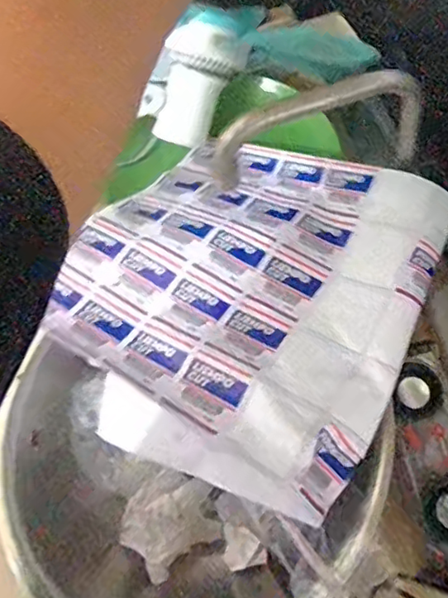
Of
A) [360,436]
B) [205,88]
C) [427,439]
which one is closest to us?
[360,436]

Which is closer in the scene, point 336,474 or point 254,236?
point 336,474

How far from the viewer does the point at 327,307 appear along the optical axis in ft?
1.578

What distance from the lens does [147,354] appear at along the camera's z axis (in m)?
0.487

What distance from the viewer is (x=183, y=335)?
489 mm

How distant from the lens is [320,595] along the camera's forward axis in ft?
1.442

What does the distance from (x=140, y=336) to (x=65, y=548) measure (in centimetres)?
18.1

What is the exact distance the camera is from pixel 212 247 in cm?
52.4

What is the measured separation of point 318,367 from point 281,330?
45 mm

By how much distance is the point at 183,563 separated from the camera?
0.529m

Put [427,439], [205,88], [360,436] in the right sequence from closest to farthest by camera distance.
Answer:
1. [360,436]
2. [427,439]
3. [205,88]

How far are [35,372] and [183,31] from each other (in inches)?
13.14

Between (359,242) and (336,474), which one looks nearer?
(336,474)

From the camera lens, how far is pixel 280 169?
577 millimetres

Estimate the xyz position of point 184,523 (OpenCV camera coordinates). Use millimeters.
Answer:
(-29, 175, 519)

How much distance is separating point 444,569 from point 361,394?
15.6cm

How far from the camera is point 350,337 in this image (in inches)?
18.20

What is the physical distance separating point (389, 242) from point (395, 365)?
0.102 meters

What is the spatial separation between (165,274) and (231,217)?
81mm

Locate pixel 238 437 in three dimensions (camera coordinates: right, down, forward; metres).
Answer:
(0.011, 0.092, 0.428)

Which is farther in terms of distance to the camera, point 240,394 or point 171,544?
point 171,544

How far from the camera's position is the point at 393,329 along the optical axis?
0.455 m

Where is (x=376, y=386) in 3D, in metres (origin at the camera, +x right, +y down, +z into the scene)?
(0.112, 0.063, 0.441)
